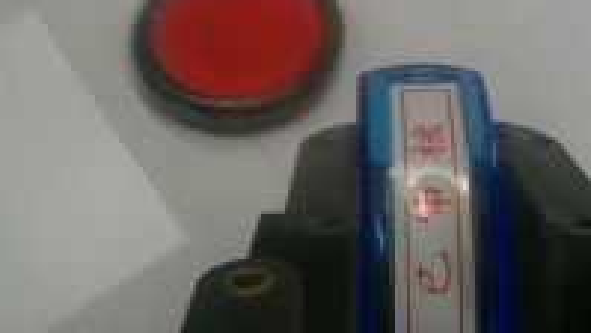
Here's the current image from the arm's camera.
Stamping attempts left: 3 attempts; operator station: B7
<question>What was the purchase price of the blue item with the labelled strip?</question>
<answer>The purchase price of the blue item cannot be determined from the photo.</answer>
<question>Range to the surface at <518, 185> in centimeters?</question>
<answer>8.3</answer>
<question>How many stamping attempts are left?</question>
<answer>3 attempts.</answer>
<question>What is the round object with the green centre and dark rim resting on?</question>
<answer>The centre of the round object with the dark rim is red rather than green, and the object is resting on a pale surface.</answer>
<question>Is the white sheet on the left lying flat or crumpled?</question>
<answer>The white sheet is lying flat.</answer>
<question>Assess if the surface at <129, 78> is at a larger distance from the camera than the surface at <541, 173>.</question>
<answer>yes</answer>
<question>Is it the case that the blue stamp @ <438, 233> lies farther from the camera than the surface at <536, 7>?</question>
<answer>no</answer>
